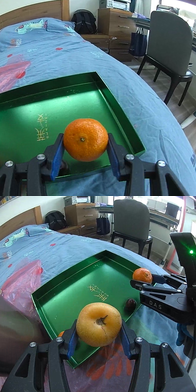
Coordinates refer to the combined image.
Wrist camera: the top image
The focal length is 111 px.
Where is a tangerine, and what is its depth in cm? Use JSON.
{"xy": [86, 139], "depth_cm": 9.2}
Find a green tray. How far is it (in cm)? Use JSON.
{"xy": [115, 103], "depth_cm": 20.0}
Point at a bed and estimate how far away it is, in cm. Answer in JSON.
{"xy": [56, 40], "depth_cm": 71.9}
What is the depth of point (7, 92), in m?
0.24
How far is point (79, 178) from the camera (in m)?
0.14
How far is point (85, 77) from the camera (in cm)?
27.6
